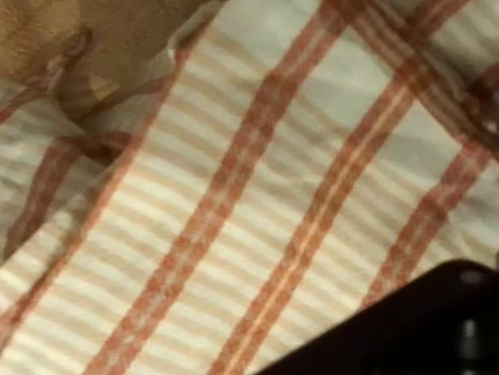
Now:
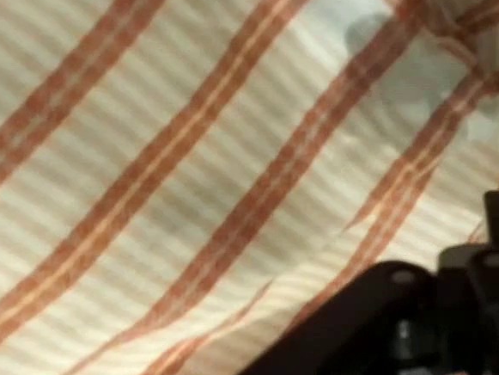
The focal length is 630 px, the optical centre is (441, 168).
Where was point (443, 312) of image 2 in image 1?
on the gripper
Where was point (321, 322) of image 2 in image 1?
on the gripper
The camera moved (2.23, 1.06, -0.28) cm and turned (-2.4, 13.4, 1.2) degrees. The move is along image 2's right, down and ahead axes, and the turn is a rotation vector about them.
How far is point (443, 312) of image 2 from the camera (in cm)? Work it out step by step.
Same point in image 1: it moves with the camera, so can't triangulate
Estimated depth: about 11.8 cm
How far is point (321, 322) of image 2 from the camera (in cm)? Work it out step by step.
Same point in image 1: it moves with the camera, so can't triangulate
Estimated depth: about 10.6 cm
